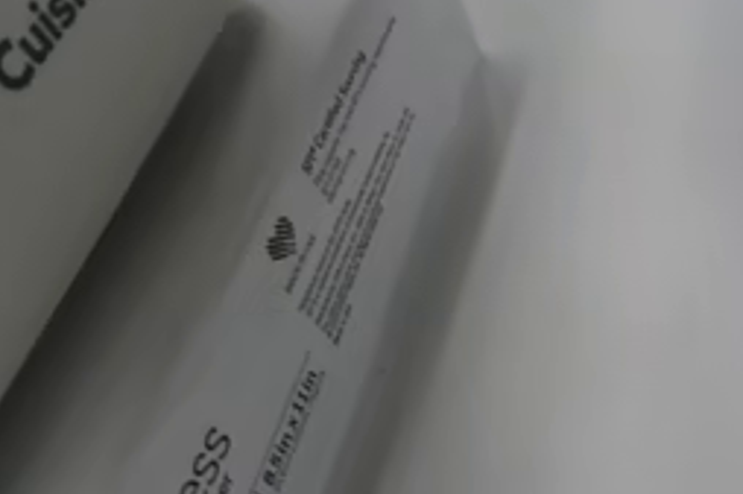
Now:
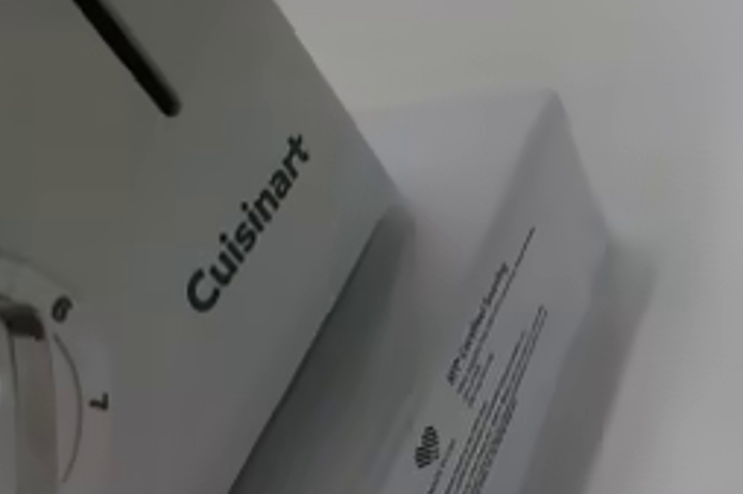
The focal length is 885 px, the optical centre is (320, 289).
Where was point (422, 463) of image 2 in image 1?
[277, 255]
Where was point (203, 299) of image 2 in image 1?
[12, 75]
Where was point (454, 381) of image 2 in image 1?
[311, 171]
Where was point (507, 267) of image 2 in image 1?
[365, 56]
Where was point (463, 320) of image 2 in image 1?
[318, 109]
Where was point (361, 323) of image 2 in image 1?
[210, 124]
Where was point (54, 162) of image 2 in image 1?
out of view
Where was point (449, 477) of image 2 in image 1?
[310, 275]
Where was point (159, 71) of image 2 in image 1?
out of view
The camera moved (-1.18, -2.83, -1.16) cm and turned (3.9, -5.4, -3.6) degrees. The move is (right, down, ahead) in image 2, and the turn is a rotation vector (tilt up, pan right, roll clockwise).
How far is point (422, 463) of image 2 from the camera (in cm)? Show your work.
Match in image 1: (277, 255)
Lens distortion: small
Corrected for the turn = (277, 255) rotated by (-3.9, 5.4, 3.6) degrees = (361, 315)
Disparity in y = 315 - 463 = -148 px
Pixels from centre = 315 - 289 = 26 px
Depth = (focal length * move down - pixels from centre * move ahead) / disparity = (885 * (-2.83) - 26 * (-1.16)) / (-148) = (-2504.55 - (-30.16)) / (-148) = -2474.39 / (-148) = 16.7 cm
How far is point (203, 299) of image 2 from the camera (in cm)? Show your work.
Match in image 1: (12, 75)
Lens distortion: small
Corrected for the turn = (12, 75) rotated by (-3.9, 5.4, 3.6) degrees = (118, 127)
Disparity in y = 127 - 299 = -172 px
Pixels from centre = 127 - 289 = -162 px
Depth = (focal length * move down - pixels from centre * move ahead) / disparity = (885 * (-2.83) - (-162) * (-1.16)) / (-172) = (-2504.55 - 187.92) / (-172) = -2692.47 / (-172) = 15.7 cm
